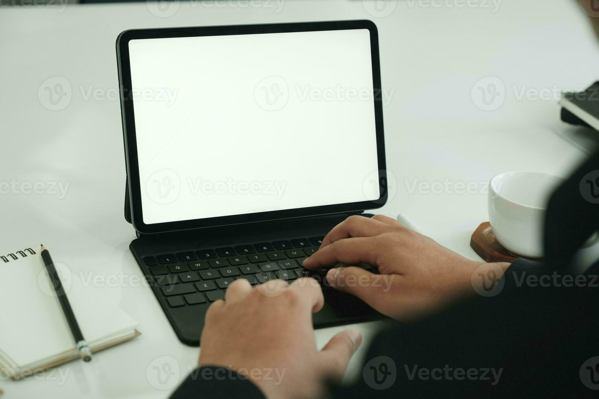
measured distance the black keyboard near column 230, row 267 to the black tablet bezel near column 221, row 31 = 22.4 cm
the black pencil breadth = 0.6 cm
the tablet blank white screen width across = 22.9 cm
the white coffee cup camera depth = 77.1 cm
